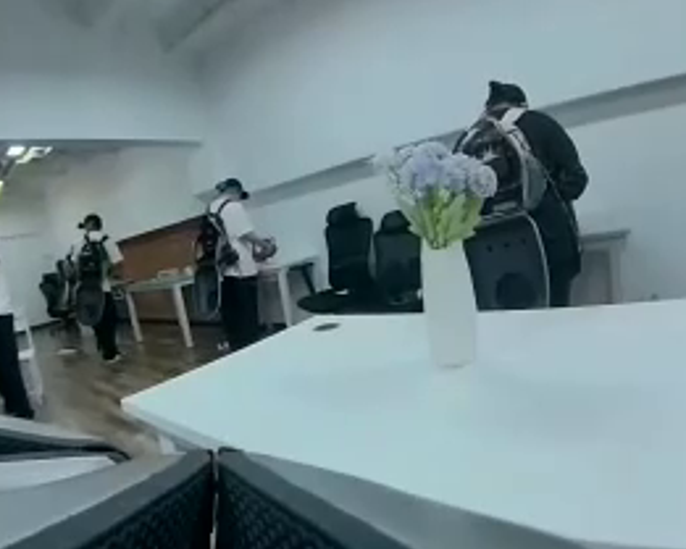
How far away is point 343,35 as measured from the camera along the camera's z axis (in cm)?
293.5

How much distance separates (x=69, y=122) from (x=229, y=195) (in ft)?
4.868

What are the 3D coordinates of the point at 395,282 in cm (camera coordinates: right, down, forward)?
(36.5, 5.6, 283.3)

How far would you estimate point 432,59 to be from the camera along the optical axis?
8.874 feet

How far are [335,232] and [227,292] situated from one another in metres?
1.036

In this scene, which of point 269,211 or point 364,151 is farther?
point 269,211

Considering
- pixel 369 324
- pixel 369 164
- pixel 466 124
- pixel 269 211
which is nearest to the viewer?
pixel 369 324

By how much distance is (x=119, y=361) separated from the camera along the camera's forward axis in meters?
3.501

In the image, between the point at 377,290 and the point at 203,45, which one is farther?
the point at 203,45

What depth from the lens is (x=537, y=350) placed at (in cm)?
62.4

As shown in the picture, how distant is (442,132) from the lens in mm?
2825

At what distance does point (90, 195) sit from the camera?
5.316 meters

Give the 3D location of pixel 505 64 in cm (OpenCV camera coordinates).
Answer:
(114.5, -135.2, 250.1)

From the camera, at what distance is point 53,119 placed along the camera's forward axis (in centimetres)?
240.9

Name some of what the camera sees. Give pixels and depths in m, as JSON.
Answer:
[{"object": "vase", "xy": [450, 306], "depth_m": 0.572}]

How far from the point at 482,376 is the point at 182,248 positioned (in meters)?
4.229

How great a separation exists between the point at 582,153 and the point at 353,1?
1993 mm

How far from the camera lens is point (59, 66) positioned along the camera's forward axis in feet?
7.927
